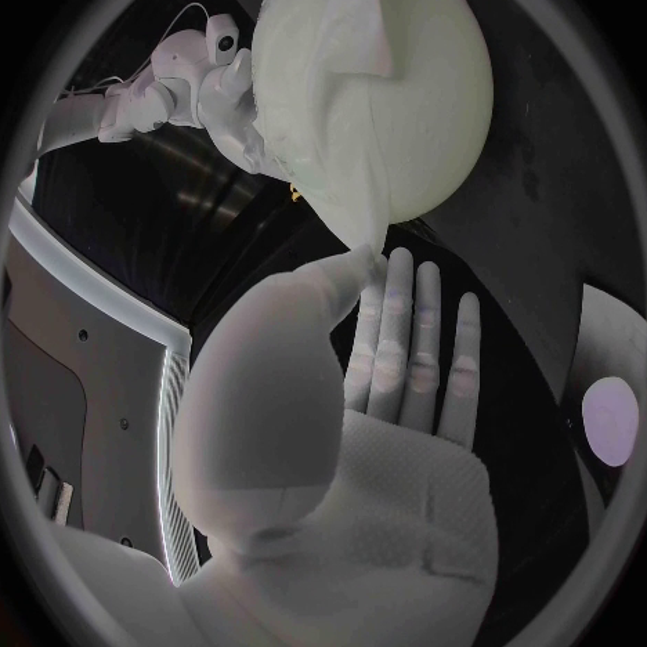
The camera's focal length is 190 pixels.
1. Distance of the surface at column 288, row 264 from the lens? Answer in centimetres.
Approx. 79.1 cm.
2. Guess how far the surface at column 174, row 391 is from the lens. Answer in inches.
Approx. 38.2 in.
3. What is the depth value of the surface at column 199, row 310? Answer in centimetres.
Approx. 112.2 cm.
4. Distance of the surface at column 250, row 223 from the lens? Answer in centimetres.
Approx. 92.6 cm.
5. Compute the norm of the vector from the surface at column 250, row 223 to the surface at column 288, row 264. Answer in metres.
Approx. 0.364 m.
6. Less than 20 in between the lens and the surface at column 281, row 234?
No.
